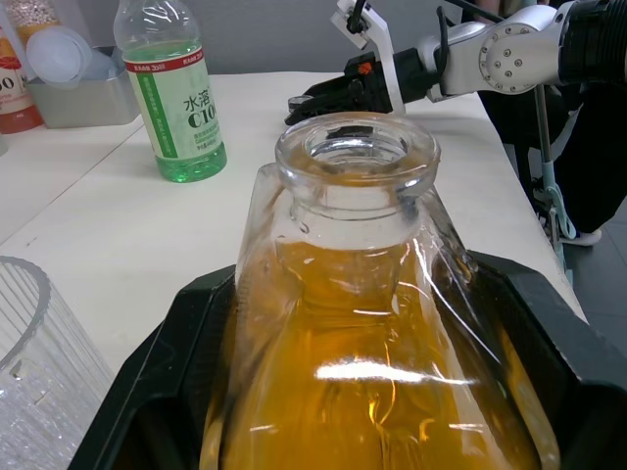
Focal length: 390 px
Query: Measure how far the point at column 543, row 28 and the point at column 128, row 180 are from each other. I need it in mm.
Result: 375 mm
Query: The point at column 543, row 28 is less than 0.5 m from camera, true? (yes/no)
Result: yes
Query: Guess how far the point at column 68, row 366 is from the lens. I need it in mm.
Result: 116 mm
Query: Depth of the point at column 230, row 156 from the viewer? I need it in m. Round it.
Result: 0.38 m
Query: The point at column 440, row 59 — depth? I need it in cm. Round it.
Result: 35 cm
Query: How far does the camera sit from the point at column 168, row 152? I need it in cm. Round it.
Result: 33 cm
